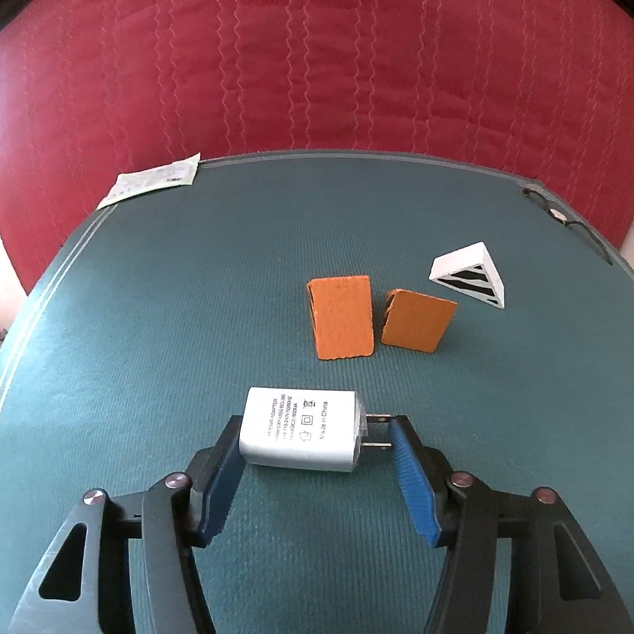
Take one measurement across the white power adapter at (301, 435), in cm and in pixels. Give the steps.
Actual span ≈ 3.0 cm
Edges: (299, 468), (305, 389)
Apparent span = √((305 - 299)² + (468 - 389)²) = 79 px
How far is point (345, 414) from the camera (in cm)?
10.6
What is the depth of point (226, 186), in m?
0.295
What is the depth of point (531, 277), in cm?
20.8
